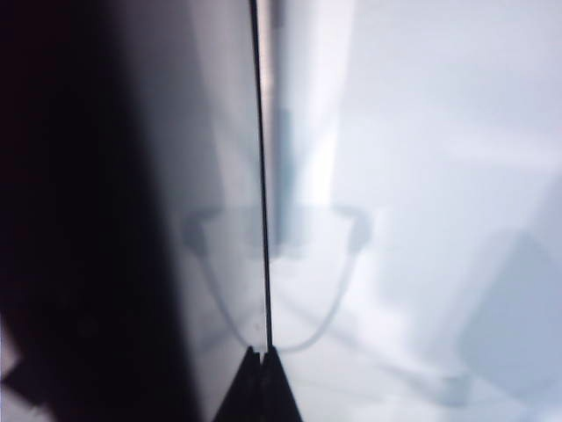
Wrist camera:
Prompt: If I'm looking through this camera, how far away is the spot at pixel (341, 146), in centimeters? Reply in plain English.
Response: Estimated at 20.4cm.

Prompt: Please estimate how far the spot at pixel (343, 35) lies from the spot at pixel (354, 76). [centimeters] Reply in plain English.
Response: It comes to 1.9cm.

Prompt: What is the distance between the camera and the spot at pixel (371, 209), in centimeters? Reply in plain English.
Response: That's 20.4cm.

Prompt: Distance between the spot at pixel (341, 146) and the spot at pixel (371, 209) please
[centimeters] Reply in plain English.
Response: Approximately 3.6cm.

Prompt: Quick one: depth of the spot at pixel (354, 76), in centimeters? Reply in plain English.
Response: Maybe 19.2cm.

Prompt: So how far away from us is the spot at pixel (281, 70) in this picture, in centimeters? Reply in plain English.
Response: 20.1cm.

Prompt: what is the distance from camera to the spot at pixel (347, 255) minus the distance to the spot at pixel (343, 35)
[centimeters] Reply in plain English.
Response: My estimate is 2.9cm.

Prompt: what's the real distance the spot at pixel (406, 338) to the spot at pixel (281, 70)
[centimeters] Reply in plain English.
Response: Straight line: 15.3cm.

